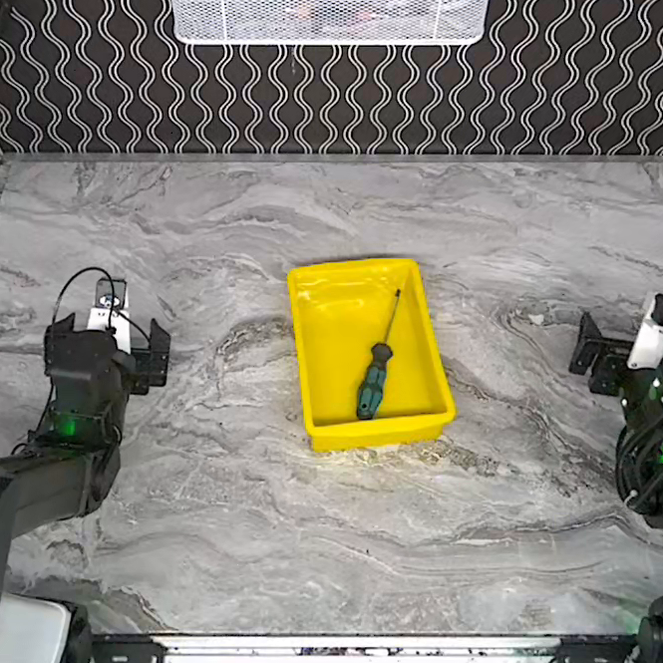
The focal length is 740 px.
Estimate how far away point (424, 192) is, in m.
1.189
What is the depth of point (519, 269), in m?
1.090
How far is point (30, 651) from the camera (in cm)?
60.4
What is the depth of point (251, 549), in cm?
84.6
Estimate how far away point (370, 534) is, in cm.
85.6
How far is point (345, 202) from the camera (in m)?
1.179
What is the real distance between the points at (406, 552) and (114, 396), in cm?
37.9
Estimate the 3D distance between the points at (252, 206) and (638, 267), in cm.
58.9
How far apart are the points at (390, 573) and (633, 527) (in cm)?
28.8
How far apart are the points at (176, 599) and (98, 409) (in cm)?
26.0
